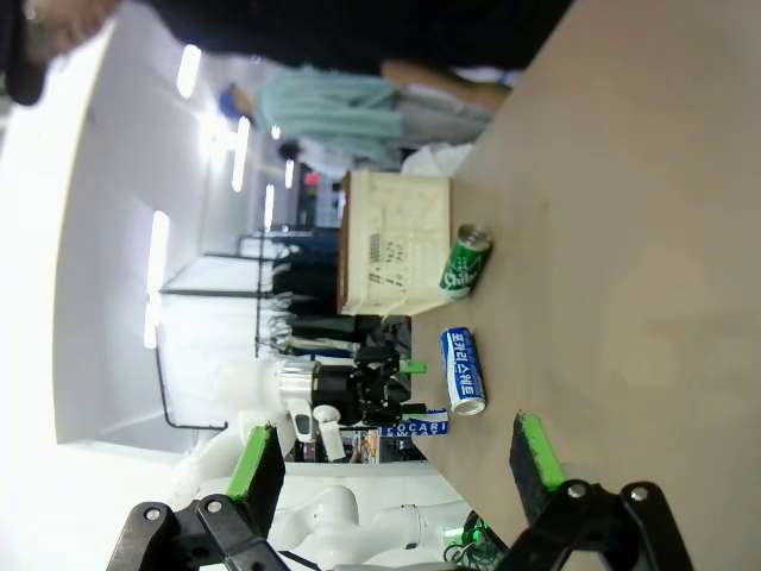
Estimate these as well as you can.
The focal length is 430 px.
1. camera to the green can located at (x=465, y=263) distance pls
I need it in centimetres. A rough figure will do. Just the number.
63
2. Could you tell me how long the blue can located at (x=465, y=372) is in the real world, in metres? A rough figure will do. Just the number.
0.13
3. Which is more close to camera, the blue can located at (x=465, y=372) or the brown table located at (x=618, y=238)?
brown table
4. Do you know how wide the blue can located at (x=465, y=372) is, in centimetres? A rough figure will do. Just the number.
5
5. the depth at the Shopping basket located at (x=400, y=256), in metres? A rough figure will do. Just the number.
0.81
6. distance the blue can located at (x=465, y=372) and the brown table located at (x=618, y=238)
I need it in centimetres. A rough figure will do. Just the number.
35
